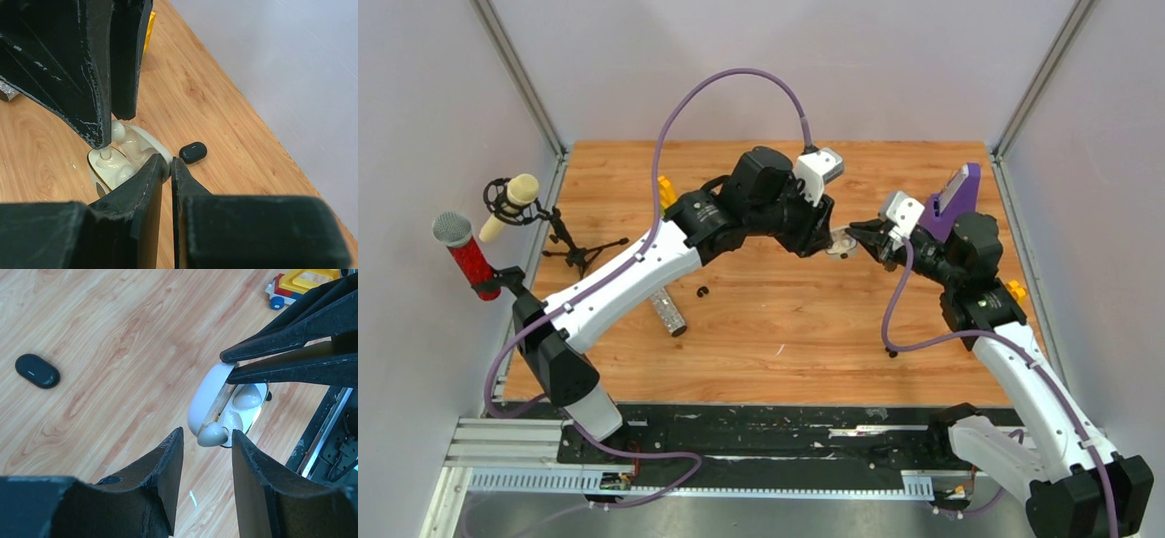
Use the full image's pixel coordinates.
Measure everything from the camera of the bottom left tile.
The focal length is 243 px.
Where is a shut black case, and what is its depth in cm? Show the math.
Location: (37, 370)
Endpoints: (30, 381), (45, 360)
Size in the image = √((45 − 30)² + (381 − 360)²) = 26 px
Physical size ≈ 3.9 cm
Depth = focal length × physical size ÷ size in the image = 243 × 3.9 ÷ 26 = 36.4 cm
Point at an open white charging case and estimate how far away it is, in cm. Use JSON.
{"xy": [205, 401], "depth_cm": 14.2}
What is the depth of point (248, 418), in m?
0.155
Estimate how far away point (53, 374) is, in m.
0.374
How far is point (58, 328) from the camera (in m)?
0.403
